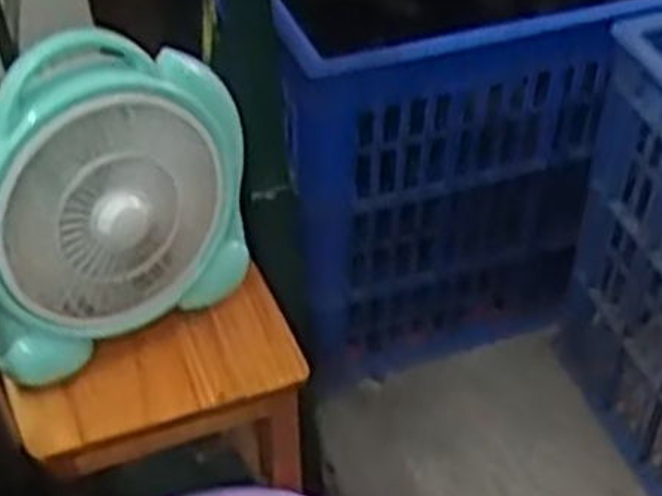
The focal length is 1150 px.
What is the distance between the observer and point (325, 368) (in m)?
1.380

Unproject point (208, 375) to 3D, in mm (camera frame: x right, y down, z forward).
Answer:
(-96, 101, 902)

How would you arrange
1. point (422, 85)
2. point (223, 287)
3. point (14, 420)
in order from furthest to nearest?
point (422, 85) → point (223, 287) → point (14, 420)

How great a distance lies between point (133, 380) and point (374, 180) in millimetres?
420

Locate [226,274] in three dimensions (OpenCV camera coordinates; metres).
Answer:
(-0.085, 0.021, 0.936)

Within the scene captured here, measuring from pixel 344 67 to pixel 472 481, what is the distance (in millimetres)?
513

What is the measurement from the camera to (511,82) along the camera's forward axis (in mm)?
1169

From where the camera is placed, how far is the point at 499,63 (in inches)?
44.82

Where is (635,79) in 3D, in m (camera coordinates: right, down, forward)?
(0.303, -0.167, 1.139)

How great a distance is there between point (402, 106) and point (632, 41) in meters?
0.236

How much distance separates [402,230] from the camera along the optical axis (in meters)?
1.295

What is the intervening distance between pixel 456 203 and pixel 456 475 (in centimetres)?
31.6

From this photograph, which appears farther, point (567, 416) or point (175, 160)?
point (567, 416)

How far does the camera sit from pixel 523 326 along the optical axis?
4.753ft

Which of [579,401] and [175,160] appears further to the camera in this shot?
[579,401]

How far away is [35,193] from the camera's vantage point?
85.5cm

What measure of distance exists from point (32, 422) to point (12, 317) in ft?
0.262

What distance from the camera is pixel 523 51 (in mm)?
1119

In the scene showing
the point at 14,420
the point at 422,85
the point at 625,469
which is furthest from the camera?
the point at 625,469

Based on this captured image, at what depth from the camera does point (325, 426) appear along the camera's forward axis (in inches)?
52.88

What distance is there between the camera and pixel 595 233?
1345 millimetres

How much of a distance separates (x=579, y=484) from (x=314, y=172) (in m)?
0.472

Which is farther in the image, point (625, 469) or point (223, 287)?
point (625, 469)
